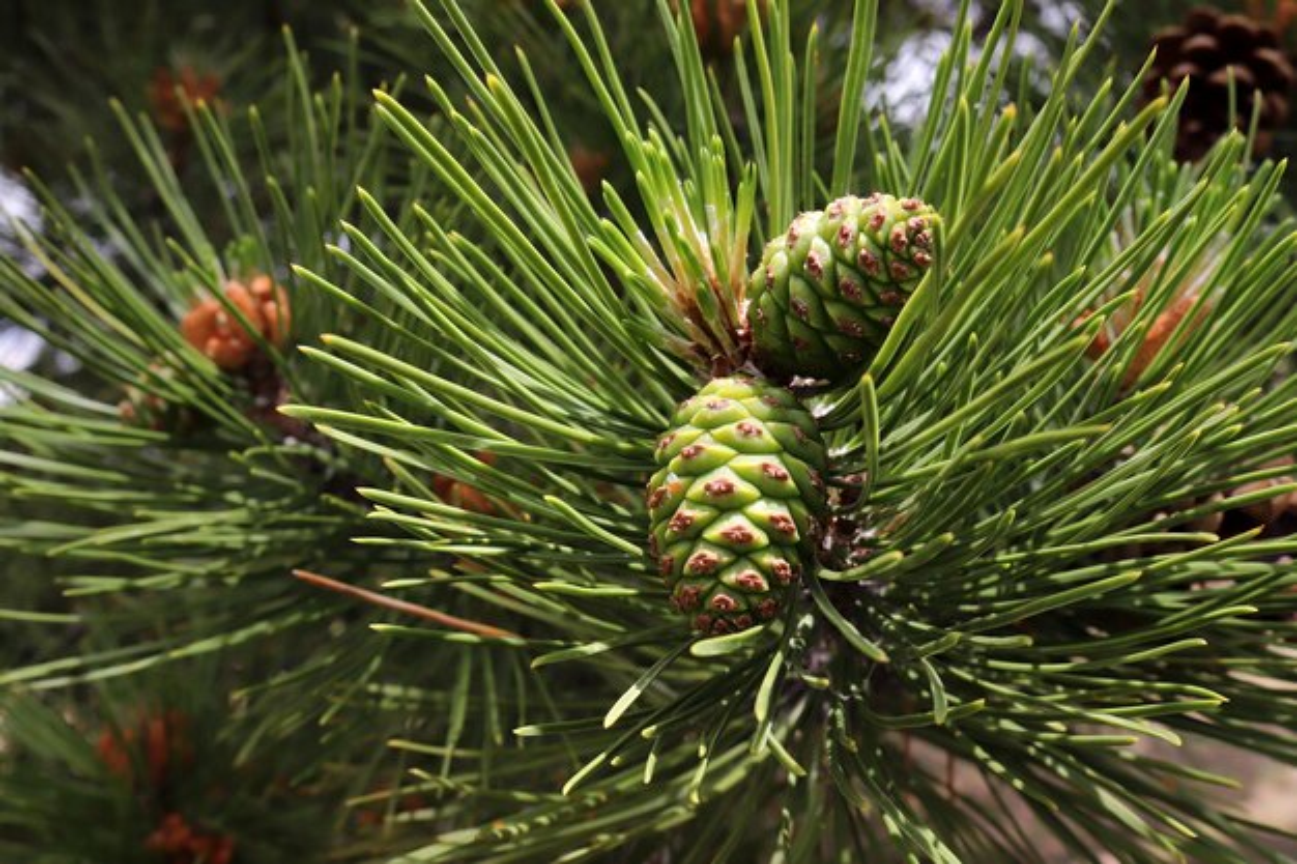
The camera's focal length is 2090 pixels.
- Given the green pine cone at (736, 502) and the brown needle, return the one closer to the camera. Return JSON.
- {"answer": "green pine cone"}
- Are the camera and the point at (191, 742) separated by more than 1000 millimeters? Return JSON.
- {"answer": false}
- Distance of the brown needle at (402, 606) relative to the green pine cone at (736, 502) in mm? No need to be exact. Return JSON.
- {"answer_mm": 107}
- Please determine whether the point at (572, 328) is closer to the camera than the point at (187, 695). Return JSON.
- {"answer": true}
- How far is it from the point at (1101, 622) over to the point at (187, 695) in mm? No need to be exact. Return JSON.
- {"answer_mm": 316}
- Now find how far the point at (191, 742) is from the point at (572, 328). I need it in mm. No need to be exact. Return JSON.
- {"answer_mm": 282}
- How far is the point at (1101, 622) from me, looking through this camera in mm? No need to be exact. Return JSON.
- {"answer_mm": 493}
